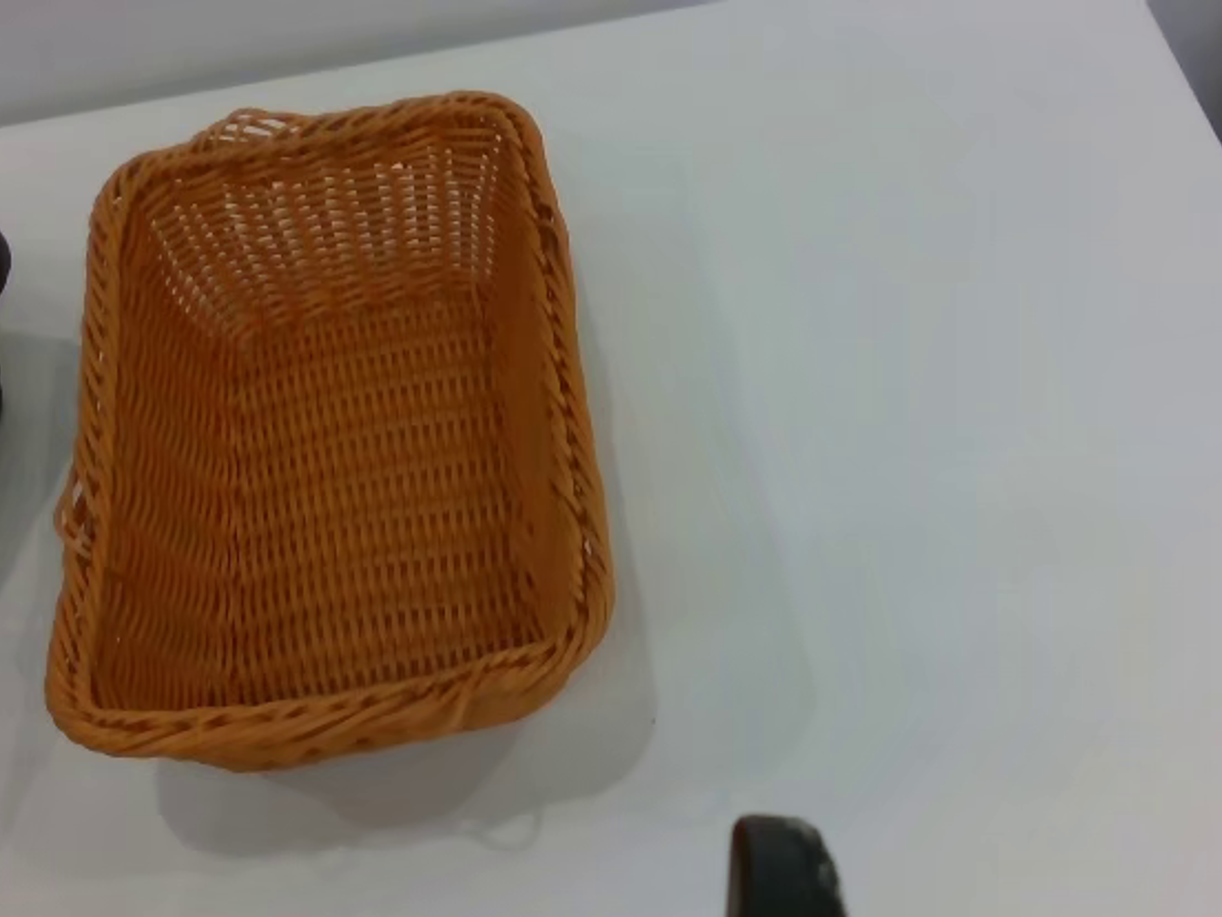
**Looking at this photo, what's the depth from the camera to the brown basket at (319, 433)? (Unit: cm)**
58.8 centimeters

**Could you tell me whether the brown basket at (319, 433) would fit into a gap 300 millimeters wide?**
yep

